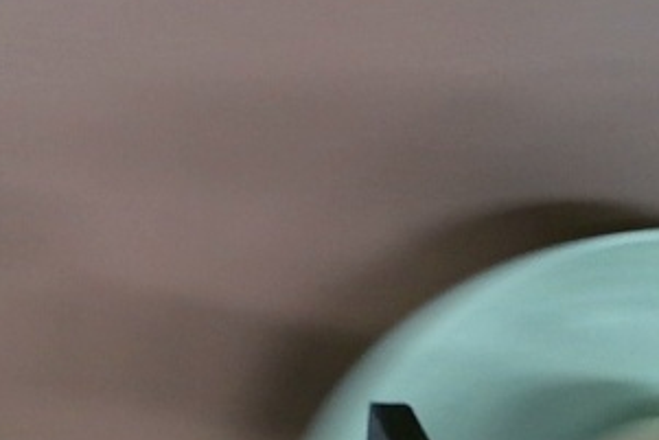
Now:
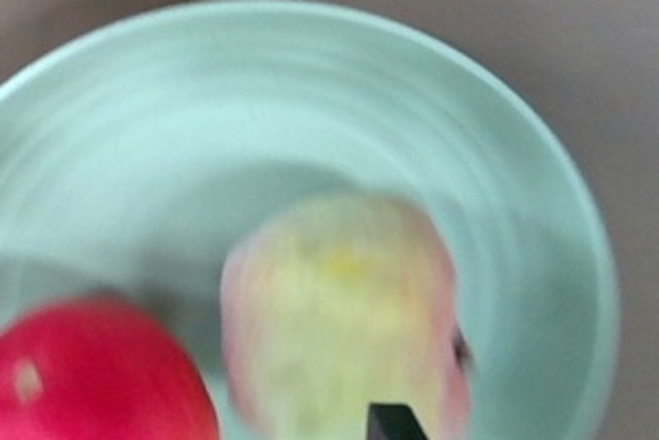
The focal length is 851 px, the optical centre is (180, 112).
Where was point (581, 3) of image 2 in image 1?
out of view
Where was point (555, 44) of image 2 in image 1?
out of view
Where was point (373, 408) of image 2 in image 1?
on the gripper
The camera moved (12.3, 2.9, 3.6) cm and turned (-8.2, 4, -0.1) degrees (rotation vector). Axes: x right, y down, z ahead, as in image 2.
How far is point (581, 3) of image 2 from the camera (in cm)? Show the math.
Match in image 1: out of view, so can't triangulate
Estimated depth ≈ 24.8 cm
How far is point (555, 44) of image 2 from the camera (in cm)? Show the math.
Match in image 1: out of view, so can't triangulate
Estimated depth ≈ 25.2 cm
